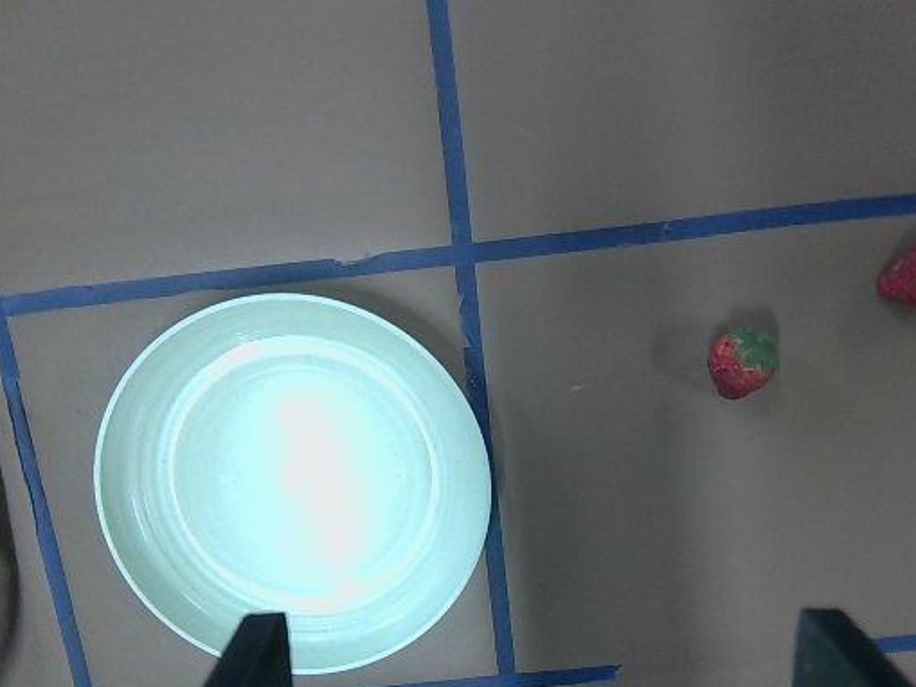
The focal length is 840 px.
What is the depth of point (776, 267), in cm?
41.6
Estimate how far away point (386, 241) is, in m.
0.414
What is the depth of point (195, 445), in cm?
43.1
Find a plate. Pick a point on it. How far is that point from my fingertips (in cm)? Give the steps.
Where the fingertips would meet: at (540, 633), depth ~ 15.9 cm
Plate: at (292, 466), depth ~ 43.5 cm
Ahead = object depth - fingertip depth = 43.5 - 15.9 = 27.6 cm
Right of the fingertips ~ -10.9 cm
Down from the fingertips ~ -1.9 cm
Distance = sqrt(ahead**2 + right**2 + down**2) = sqrt(27.6**2 + (-10.9)**2 + (-1.9)**2) = 29.7 cm
